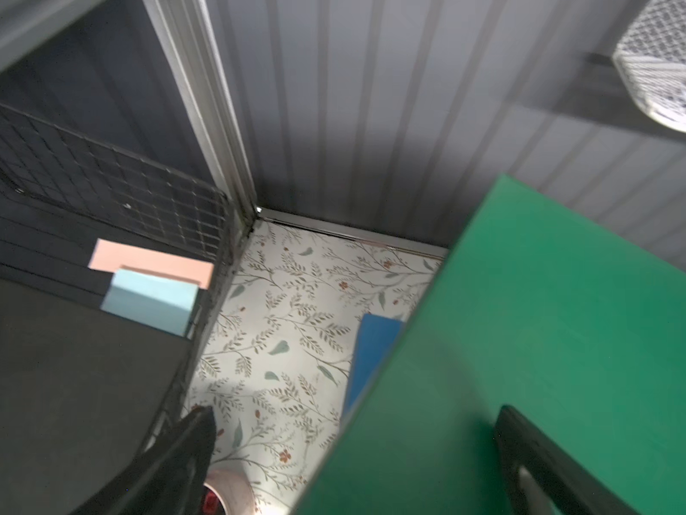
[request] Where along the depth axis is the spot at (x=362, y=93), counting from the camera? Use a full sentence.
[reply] The z-distance from the camera to the spot at (x=362, y=93) is 14.4in.
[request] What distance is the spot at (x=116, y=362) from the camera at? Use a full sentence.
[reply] The camera sees the spot at (x=116, y=362) at a depth of 6.7in.
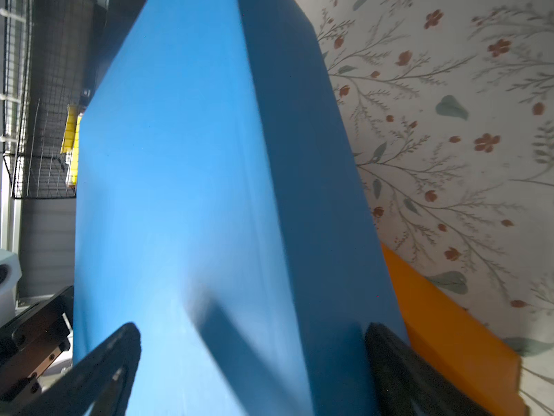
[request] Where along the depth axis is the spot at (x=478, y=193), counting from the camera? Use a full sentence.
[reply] The z-distance from the camera to the spot at (x=478, y=193) is 9.2in.
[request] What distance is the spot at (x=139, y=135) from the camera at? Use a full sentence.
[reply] The camera sees the spot at (x=139, y=135) at a depth of 5.3in.
